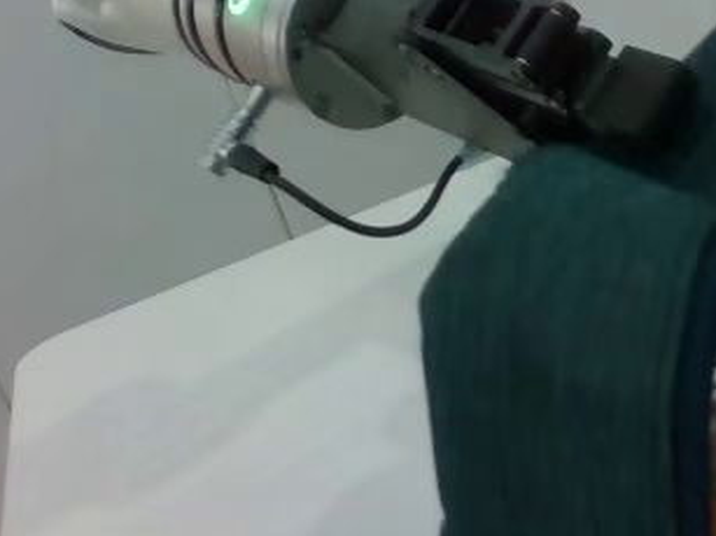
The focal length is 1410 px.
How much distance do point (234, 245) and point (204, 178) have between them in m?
0.09

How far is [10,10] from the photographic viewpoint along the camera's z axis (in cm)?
150.5

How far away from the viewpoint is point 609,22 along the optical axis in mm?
1390

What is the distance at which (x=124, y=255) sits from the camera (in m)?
1.63

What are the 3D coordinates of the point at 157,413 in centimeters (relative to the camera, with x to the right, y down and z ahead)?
(-9.4, 6.8, 67.7)

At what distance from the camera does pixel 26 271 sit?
162.9 cm

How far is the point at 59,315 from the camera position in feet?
5.43

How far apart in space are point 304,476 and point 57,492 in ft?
0.41

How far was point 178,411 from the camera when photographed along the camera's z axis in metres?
0.67

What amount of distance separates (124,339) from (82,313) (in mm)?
905

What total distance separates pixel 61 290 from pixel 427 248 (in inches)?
37.91

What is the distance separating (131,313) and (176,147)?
2.609 ft

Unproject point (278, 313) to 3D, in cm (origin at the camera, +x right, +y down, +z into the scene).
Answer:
(-4.1, 2.4, 74.0)

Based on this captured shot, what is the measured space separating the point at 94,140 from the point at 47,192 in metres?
0.08

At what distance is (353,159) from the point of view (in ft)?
5.24

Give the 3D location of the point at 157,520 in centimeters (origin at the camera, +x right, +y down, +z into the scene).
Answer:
(-8.1, 10.2, 58.7)

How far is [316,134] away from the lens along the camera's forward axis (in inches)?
62.26

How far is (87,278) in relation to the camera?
163.9cm
